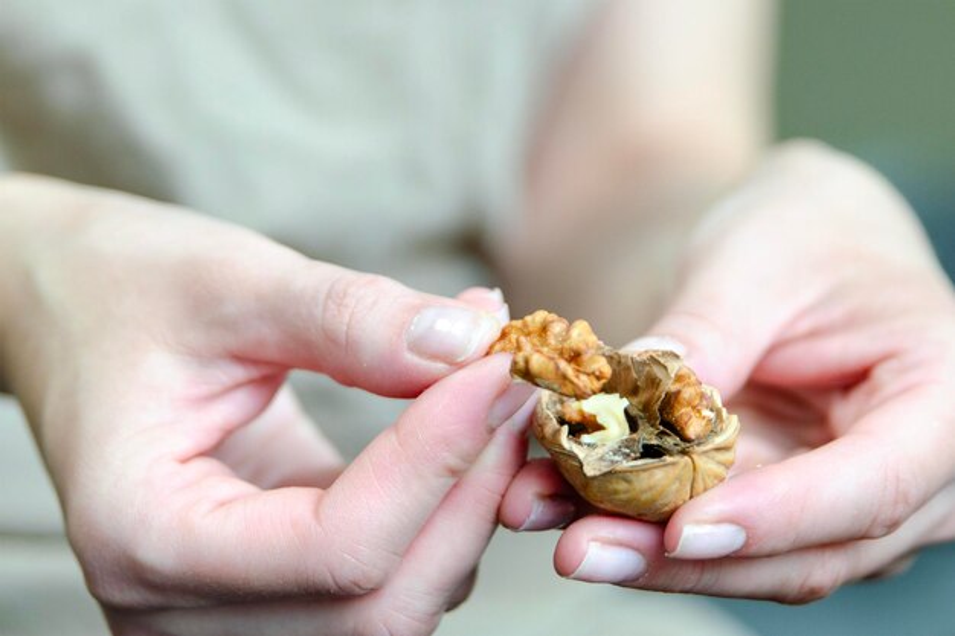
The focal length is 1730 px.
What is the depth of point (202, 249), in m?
0.322
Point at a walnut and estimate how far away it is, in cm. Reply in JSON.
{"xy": [653, 421], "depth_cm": 30.8}
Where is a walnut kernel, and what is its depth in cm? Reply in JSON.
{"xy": [556, 354], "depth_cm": 29.0}
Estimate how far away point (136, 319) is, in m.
0.327
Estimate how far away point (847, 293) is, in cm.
35.1
